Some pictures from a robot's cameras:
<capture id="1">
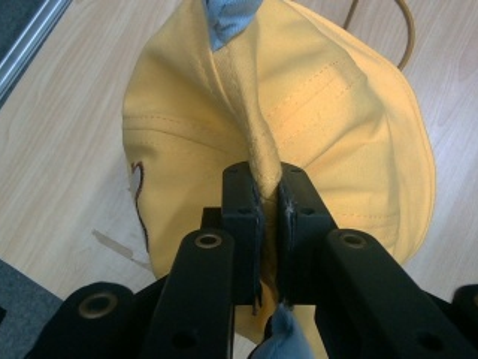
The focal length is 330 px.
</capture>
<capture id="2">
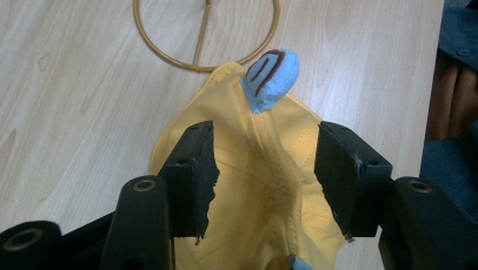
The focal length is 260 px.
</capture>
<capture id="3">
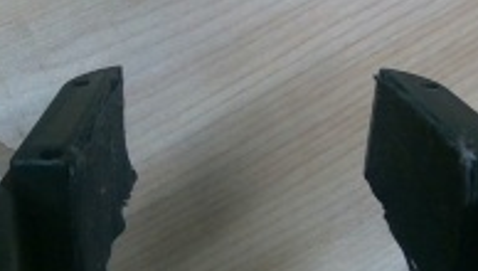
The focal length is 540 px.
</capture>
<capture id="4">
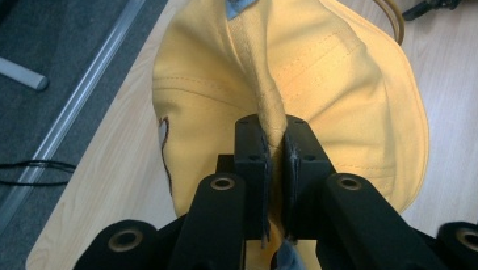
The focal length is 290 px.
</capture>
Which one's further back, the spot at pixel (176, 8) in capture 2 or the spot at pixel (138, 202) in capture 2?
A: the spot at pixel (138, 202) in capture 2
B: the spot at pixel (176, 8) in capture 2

B

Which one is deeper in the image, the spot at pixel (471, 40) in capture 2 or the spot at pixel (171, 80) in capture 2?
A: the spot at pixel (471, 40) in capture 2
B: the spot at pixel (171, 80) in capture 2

A

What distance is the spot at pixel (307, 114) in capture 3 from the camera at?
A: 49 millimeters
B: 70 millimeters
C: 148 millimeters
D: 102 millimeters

C

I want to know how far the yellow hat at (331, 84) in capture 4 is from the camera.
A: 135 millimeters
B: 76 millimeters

A

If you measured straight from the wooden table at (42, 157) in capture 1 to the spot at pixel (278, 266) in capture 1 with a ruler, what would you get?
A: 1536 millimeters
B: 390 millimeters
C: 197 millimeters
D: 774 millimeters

B

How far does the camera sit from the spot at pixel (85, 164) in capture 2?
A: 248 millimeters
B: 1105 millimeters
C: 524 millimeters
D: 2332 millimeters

A

